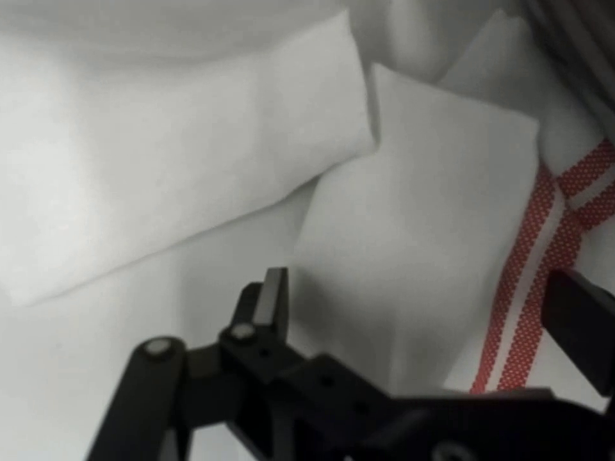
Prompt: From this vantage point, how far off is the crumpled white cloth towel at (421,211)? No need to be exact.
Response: ~14 centimetres

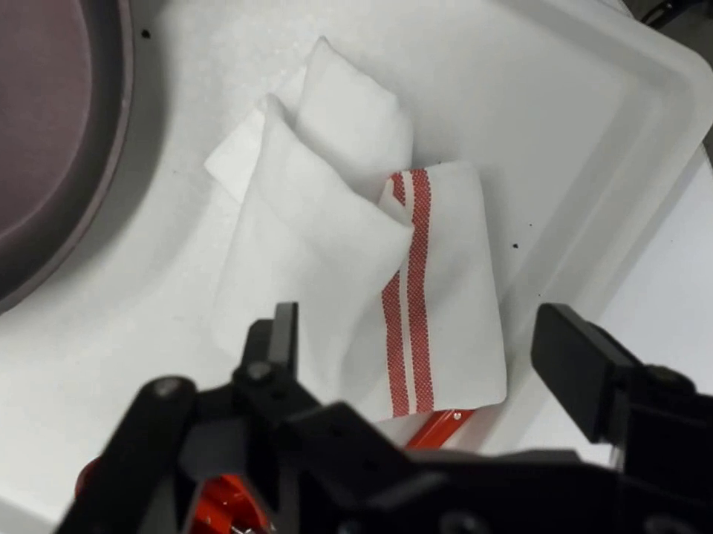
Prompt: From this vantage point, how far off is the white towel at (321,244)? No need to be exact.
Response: ~25 centimetres

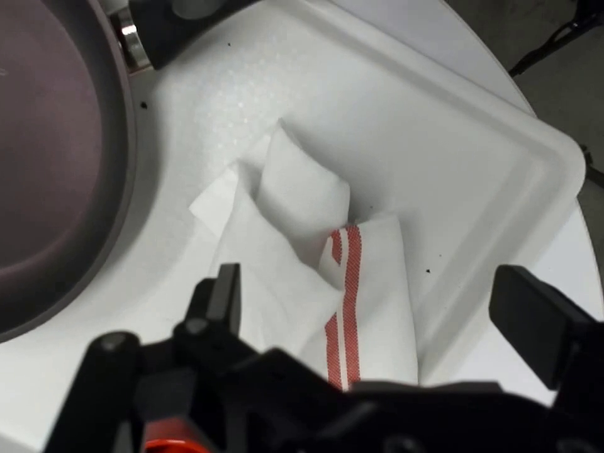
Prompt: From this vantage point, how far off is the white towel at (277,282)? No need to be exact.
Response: ~28 centimetres

